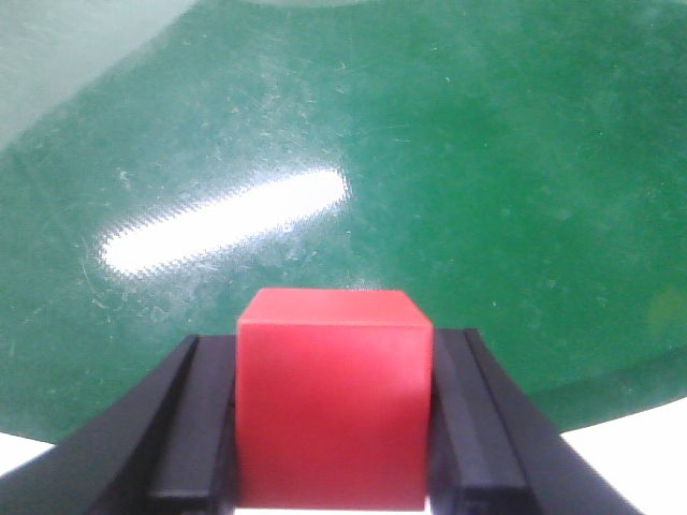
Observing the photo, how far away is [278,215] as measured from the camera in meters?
0.414

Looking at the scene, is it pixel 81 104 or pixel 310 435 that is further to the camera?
pixel 81 104

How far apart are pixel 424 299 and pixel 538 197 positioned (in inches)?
5.05

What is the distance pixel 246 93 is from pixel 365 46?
12.6cm

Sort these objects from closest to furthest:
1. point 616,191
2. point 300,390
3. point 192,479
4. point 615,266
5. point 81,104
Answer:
point 192,479, point 300,390, point 615,266, point 616,191, point 81,104

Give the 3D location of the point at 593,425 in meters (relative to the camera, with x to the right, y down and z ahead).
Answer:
(0.163, 0.116, 0.329)

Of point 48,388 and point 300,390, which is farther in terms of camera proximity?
point 48,388

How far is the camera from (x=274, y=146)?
450 mm

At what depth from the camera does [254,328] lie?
90 millimetres

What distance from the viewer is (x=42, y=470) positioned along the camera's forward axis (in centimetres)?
6.7

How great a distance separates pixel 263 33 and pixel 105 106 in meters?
0.166

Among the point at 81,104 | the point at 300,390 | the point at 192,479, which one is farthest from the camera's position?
the point at 81,104

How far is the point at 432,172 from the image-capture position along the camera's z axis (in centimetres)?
43.1

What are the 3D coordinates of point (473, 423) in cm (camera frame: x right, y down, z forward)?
(2.2, 2.8, 8.1)

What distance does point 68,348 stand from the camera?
361 mm

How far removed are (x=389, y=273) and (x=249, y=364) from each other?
0.987ft

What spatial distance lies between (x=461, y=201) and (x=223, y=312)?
20.0cm

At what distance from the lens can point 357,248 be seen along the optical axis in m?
0.397

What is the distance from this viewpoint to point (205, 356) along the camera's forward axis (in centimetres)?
10.3

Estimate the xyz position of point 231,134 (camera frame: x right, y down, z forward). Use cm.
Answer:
(-8.4, -8.8, 45.7)

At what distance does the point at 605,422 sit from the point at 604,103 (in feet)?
0.946

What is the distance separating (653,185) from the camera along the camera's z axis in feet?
1.371

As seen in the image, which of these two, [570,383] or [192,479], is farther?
[570,383]
